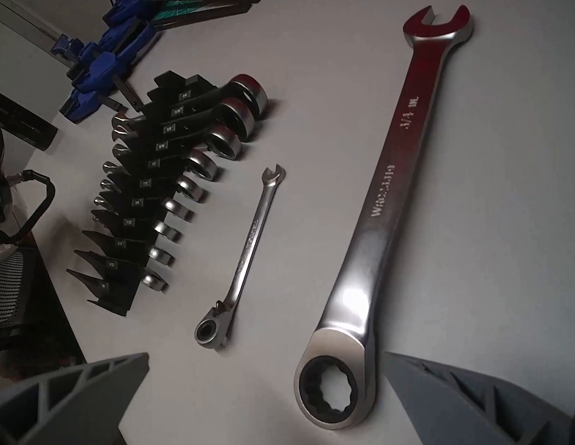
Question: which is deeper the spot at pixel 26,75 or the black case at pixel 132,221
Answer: The spot at pixel 26,75

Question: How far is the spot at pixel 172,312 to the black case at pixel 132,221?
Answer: About 8.8 cm

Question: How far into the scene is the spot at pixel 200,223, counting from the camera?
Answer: About 25.6 cm

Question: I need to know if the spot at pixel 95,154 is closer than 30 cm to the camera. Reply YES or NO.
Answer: NO

